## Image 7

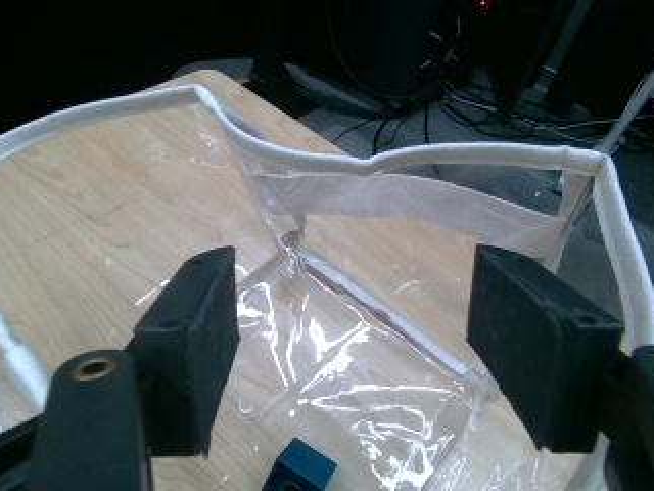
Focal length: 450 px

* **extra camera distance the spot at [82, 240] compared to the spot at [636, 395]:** 30.9 cm
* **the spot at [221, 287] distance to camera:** 8.7 cm
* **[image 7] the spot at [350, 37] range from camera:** 150.5 cm
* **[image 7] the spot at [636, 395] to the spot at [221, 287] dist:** 6.9 cm
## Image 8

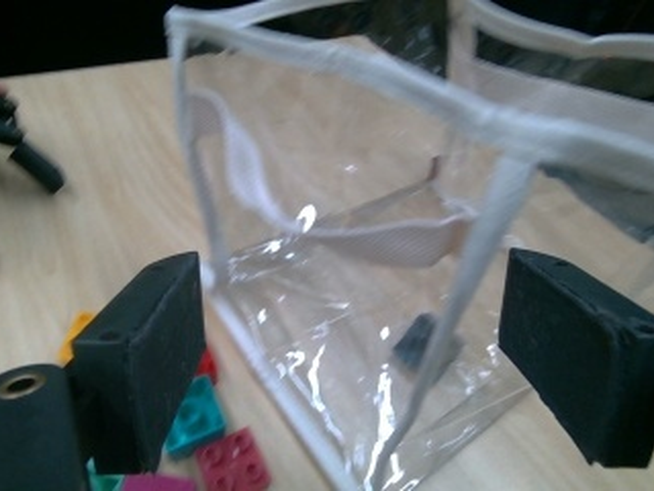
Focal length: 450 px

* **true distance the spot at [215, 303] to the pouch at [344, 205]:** 14.8 cm
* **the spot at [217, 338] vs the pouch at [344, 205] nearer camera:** The spot at [217, 338]
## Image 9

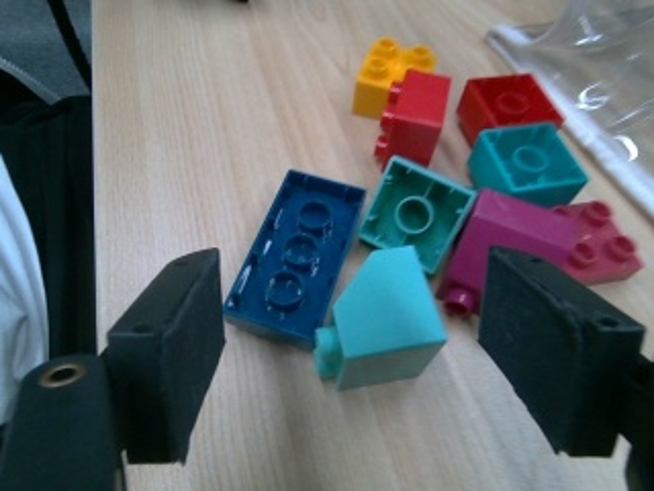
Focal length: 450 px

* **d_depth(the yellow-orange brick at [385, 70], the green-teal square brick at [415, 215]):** 2.8 cm
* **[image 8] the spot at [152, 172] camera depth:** 38.0 cm
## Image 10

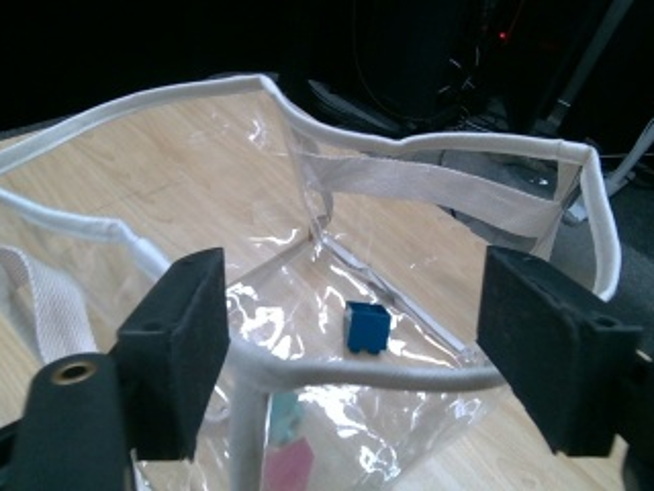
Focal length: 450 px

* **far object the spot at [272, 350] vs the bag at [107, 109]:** The spot at [272, 350]
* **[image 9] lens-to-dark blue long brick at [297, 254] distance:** 15.9 cm
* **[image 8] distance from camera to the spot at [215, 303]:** 29.9 cm
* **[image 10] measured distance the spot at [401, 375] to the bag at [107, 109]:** 24.3 cm
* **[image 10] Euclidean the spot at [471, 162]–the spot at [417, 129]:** 146.2 cm
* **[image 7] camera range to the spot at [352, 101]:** 160.3 cm
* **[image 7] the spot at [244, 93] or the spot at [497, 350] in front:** The spot at [497, 350]
